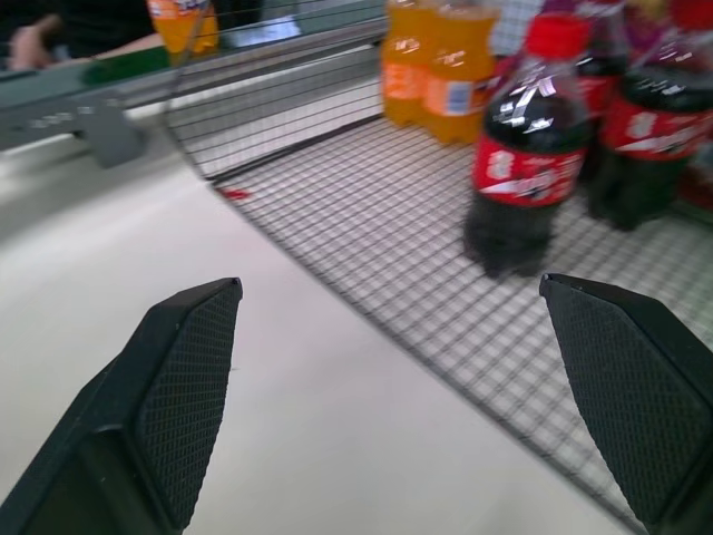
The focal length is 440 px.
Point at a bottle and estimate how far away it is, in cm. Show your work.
Location: (536, 138)
Edge pixels: (483, 135), (582, 157)
Apparent span = sqrt((582 - 483)**2 + (157 - 135)**2) = 101 px
Physical span ~ 5.7 cm
Distance from the camera = focal length * physical span / apparent span = 440 * 5.7 / 101 = 24.8 cm
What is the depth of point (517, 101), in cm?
24.0
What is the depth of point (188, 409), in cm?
7.0
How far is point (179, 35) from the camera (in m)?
0.459
